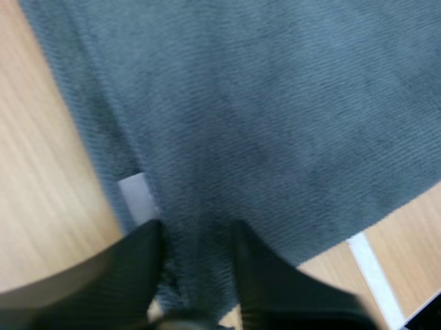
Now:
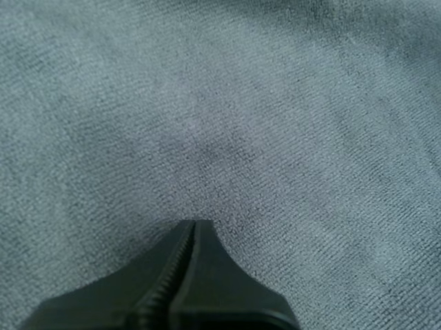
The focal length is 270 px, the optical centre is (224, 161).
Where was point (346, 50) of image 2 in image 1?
out of view
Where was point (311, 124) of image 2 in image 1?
out of view
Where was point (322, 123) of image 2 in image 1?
out of view
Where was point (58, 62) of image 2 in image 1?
out of view
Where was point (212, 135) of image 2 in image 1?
out of view
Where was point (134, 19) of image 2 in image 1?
out of view
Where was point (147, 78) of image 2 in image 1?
out of view
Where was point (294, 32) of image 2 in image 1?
out of view
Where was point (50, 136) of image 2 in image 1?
out of view
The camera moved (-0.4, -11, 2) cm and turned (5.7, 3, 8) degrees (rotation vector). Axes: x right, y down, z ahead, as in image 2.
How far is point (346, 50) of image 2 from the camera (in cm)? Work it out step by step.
Match in image 1: out of view, so can't triangulate
Estimated depth ≈ 22.1 cm
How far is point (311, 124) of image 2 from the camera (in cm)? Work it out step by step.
Match in image 1: out of view, so can't triangulate
Estimated depth ≈ 19.9 cm
